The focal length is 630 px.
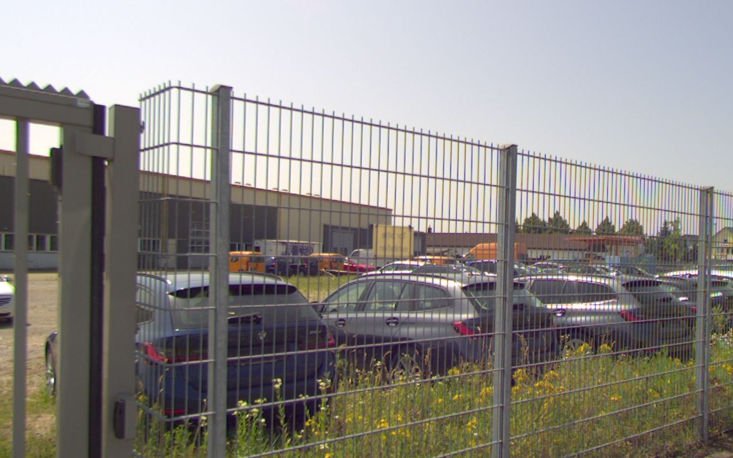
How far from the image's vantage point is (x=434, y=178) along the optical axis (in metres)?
3.15

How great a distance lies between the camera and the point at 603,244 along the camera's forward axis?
392 cm

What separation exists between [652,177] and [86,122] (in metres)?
3.72

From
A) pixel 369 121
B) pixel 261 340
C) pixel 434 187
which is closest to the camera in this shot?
pixel 369 121

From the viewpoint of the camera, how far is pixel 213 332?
4.87 m

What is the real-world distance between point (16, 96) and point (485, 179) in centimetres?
215

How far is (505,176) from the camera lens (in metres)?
3.42

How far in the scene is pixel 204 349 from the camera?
486 centimetres

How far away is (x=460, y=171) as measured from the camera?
3171 millimetres

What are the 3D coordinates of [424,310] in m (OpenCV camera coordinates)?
(0.29, 0.39, 3.09)

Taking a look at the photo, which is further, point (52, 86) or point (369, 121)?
point (369, 121)

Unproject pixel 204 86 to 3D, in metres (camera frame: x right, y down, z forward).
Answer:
(-0.61, -0.52, 2.50)

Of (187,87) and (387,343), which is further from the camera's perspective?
(387,343)

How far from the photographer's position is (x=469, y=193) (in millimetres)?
3332

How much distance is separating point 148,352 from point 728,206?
16.0 ft

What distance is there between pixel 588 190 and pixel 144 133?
8.93 ft

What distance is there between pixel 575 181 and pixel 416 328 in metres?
3.37

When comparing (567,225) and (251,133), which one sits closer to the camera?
(251,133)

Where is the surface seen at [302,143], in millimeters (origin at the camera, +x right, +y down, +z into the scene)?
(-260, -339, 2670)

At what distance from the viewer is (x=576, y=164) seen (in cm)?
384

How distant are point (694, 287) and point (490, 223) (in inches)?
98.1

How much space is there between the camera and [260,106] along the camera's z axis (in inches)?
105

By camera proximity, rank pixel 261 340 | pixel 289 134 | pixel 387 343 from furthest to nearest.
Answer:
1. pixel 387 343
2. pixel 261 340
3. pixel 289 134
